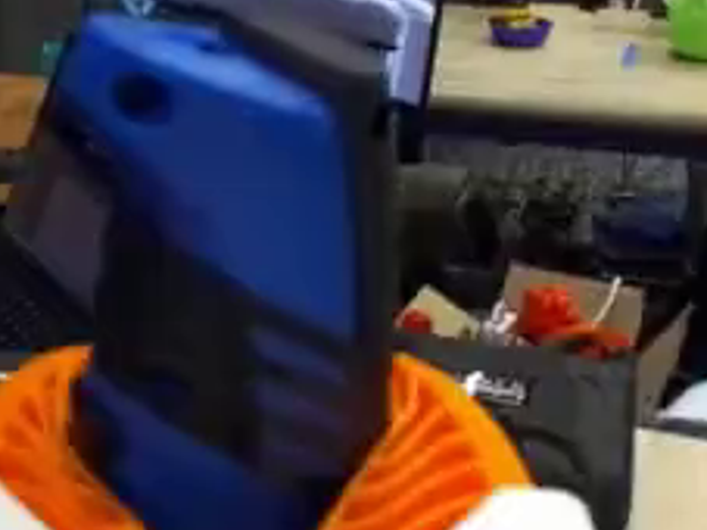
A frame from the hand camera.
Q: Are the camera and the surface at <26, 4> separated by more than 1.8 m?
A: yes
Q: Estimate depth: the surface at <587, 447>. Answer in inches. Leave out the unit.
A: 29.5
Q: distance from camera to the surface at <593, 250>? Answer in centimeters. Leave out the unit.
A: 282.8
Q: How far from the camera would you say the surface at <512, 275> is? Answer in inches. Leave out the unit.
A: 51.9
